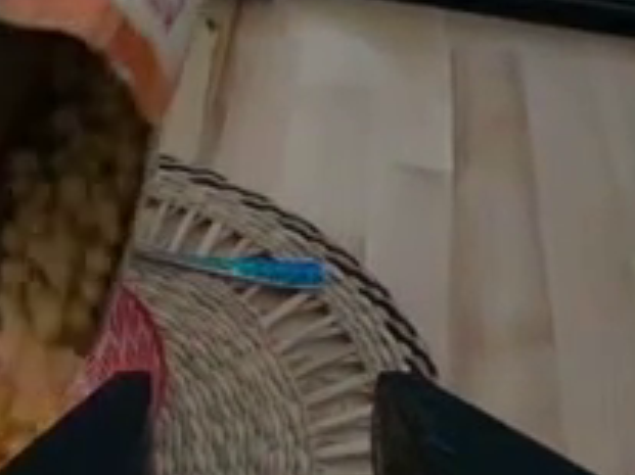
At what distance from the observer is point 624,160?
59.9 centimetres

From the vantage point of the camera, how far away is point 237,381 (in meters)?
0.438

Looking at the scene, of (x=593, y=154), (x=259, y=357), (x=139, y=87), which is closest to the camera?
(x=139, y=87)

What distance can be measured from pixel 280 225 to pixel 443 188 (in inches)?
3.99

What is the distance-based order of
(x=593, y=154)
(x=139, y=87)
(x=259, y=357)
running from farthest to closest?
(x=593, y=154), (x=259, y=357), (x=139, y=87)

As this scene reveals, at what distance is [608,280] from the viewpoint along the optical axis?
1.729 feet

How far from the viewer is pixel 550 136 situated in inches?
23.84

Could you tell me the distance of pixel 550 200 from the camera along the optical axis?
56.5cm

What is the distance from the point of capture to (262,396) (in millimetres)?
435

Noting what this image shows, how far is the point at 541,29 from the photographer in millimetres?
685

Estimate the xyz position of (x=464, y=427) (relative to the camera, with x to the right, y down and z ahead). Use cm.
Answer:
(1.3, 1.7, 9.2)

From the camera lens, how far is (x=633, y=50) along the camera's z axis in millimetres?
683

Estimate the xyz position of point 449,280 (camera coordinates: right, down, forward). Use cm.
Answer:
(6.4, 2.2, 50.8)

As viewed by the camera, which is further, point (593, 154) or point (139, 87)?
point (593, 154)

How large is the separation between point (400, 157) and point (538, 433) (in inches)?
7.25

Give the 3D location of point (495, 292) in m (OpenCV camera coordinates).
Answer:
(0.086, 0.028, 0.508)

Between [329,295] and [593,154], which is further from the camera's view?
[593,154]

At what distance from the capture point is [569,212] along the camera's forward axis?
559 millimetres

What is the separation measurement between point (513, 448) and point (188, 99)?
50.8cm

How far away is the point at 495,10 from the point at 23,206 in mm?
490

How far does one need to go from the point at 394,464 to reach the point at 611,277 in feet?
1.482

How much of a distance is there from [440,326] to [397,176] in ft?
0.349
